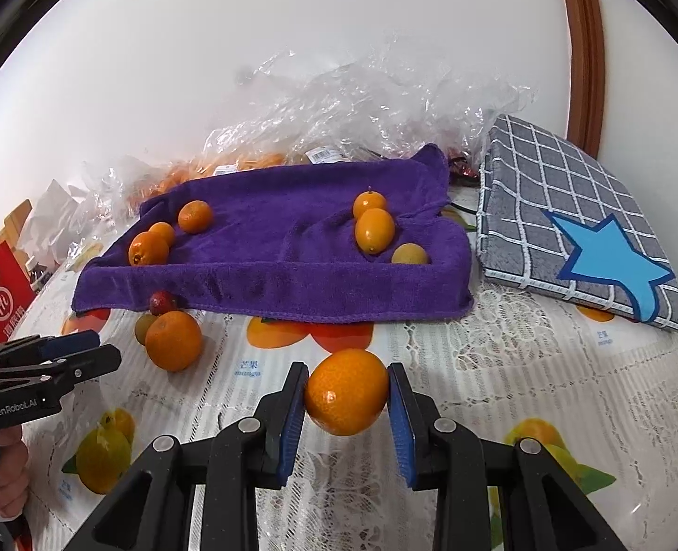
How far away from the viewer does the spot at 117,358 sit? Somewhere near 14.8 centimeters.
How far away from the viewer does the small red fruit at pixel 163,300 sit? Somewhere near 19.0 centimeters.
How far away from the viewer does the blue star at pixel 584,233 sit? Somewhere near 20.3 centimeters.
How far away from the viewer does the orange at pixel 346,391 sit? Somewhere near 9.6 centimeters.
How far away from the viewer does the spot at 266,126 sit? Somewhere near 41.2 centimeters.
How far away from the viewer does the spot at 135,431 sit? Somewhere near 12.5 centimeters.
